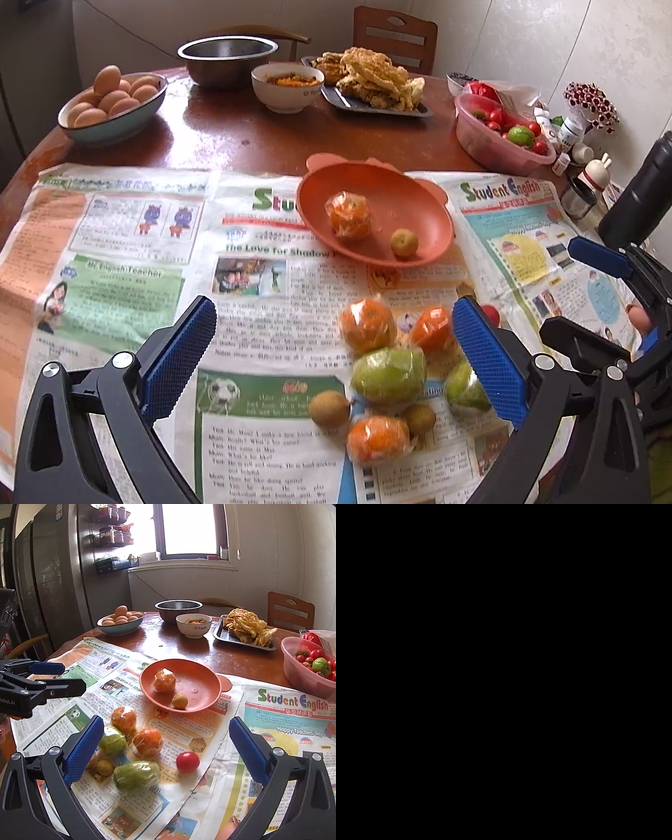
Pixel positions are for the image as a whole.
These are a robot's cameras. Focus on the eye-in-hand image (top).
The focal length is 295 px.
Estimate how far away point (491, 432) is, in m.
0.16
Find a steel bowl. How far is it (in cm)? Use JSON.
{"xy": [227, 59], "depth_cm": 39.6}
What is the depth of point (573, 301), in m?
0.27
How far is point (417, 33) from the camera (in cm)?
106.1
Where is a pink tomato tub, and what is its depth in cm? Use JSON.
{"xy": [495, 139], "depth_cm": 37.2}
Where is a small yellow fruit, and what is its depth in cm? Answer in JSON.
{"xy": [405, 243], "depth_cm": 25.6}
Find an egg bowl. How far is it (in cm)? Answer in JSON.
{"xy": [113, 106], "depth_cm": 29.4}
